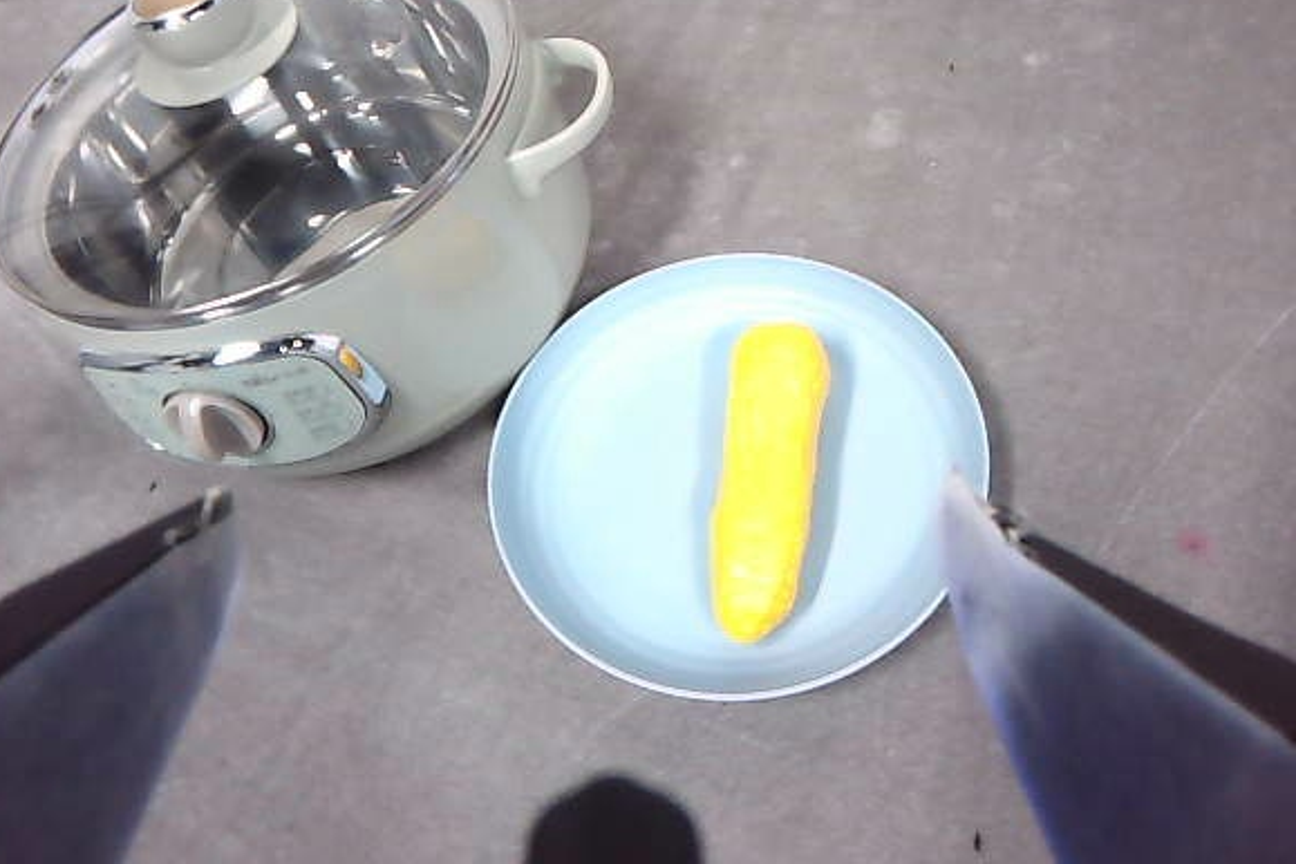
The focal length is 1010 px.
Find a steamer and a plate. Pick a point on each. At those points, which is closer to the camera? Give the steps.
Steamer: pixel (314, 269), depth ≈ 36.1 cm
Plate: pixel (603, 464), depth ≈ 43.8 cm
Comparison: 36.1 < 43.8
Answer: steamer
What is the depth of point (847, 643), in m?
0.37
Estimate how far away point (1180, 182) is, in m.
0.46
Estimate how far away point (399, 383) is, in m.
0.41
